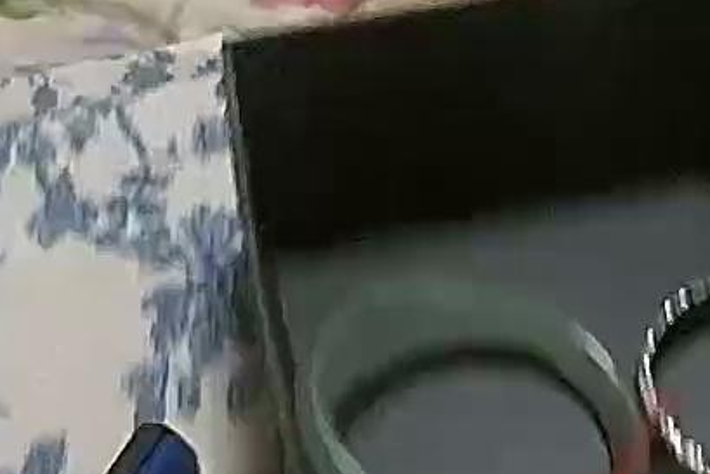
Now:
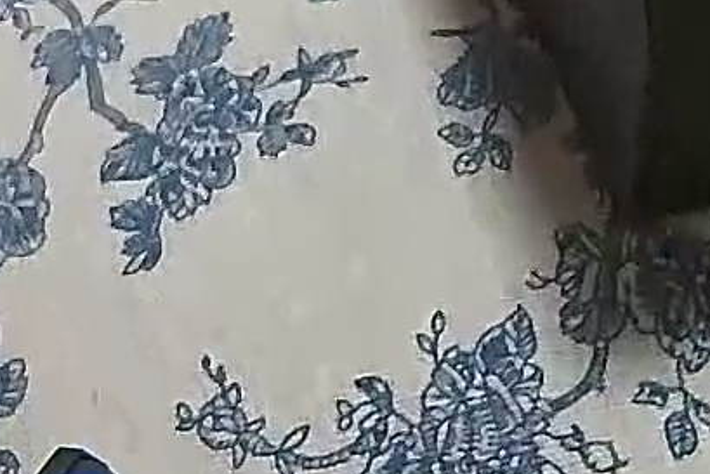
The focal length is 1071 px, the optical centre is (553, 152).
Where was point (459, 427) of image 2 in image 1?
out of view
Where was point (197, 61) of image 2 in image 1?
out of view
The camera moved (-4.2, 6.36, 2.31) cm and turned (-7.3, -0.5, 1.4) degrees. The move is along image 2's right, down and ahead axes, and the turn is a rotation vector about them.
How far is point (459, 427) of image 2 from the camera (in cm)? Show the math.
Match in image 1: out of view, so can't triangulate
Estimated depth ≈ 14.0 cm
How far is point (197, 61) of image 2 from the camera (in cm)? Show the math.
Match in image 1: out of view, so can't triangulate
Estimated depth ≈ 18.5 cm
